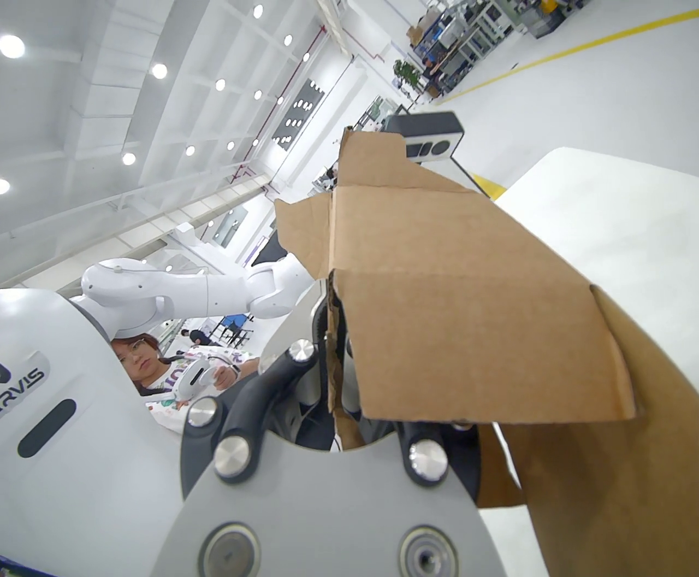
Between pixel (100, 30) and pixel (219, 33), the more distant from the lens is pixel (219, 33).
Pixel (98, 193) sits 4.08 m from the camera.
For pixel (472, 43) versus pixel (112, 172), closer to the camera is pixel (472, 43).
Measured from the camera, pixel (232, 163) is 6.31 m away.
The camera is separated from pixel (162, 213) by 5.12 m.
